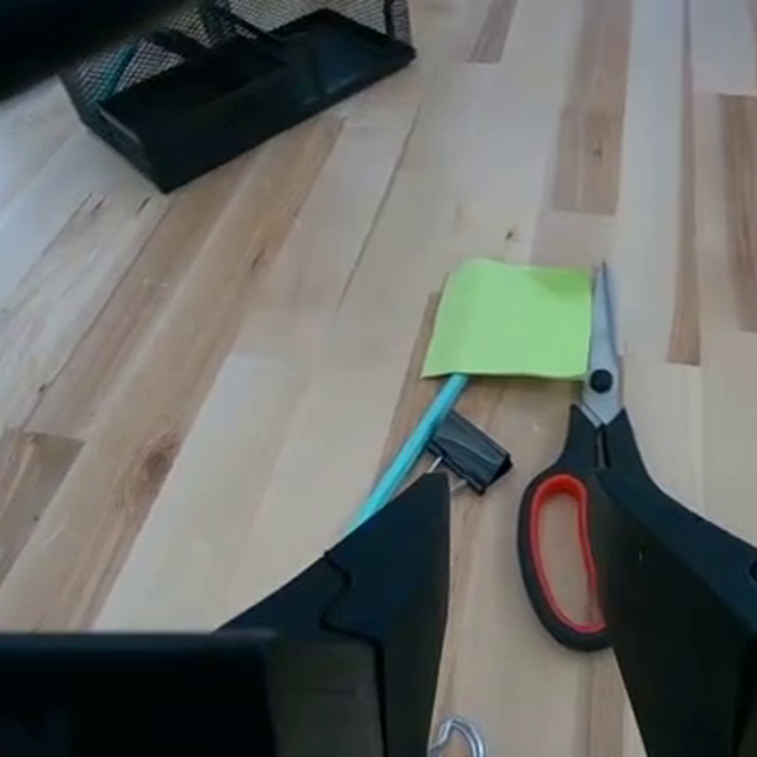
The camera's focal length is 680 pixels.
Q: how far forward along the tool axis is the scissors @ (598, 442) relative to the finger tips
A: 168 mm.
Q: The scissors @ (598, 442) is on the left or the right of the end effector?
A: Right.
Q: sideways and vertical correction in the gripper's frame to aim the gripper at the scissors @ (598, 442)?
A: Right: 47 mm; down: 66 mm.
